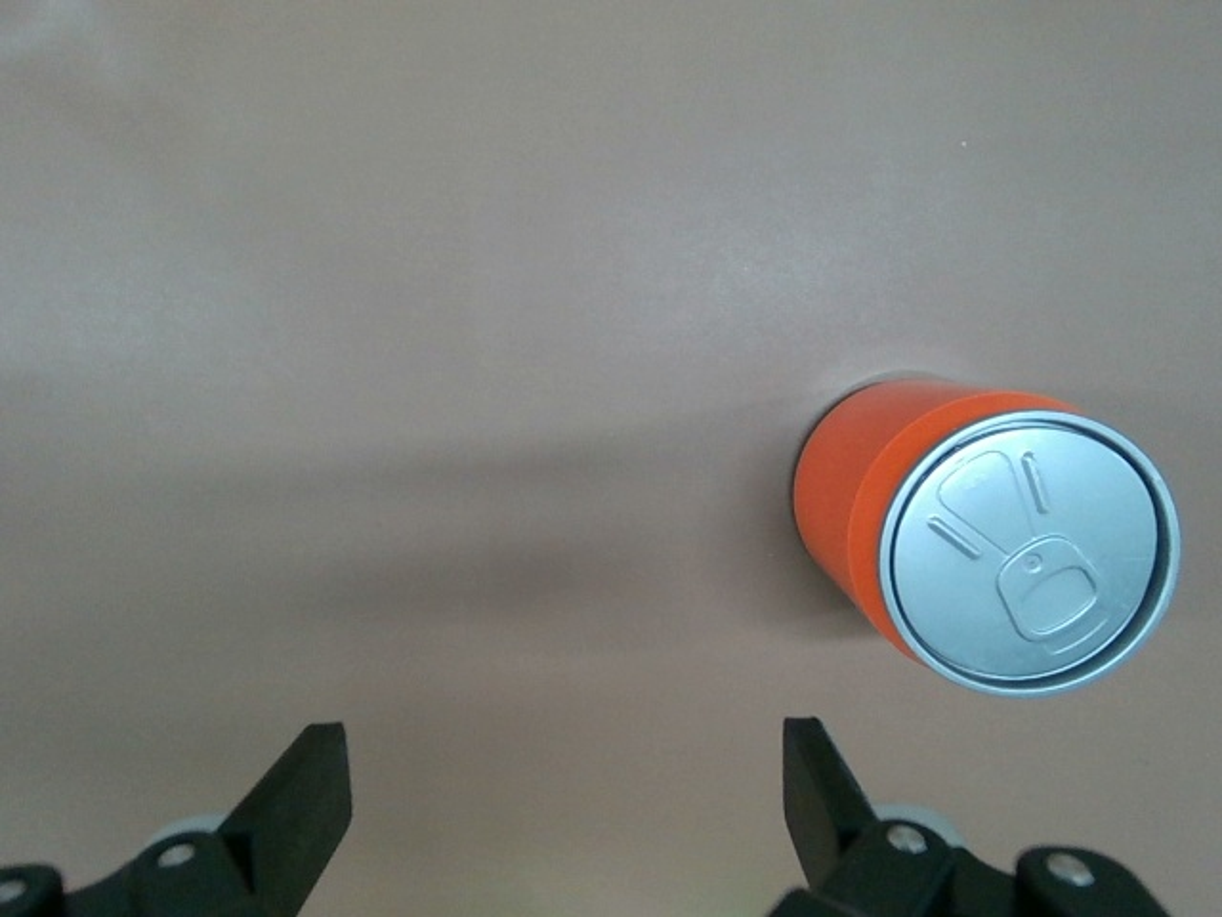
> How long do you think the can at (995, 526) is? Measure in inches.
10.1 in.
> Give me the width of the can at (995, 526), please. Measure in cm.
16.6 cm.
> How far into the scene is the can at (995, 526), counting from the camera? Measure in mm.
416 mm.
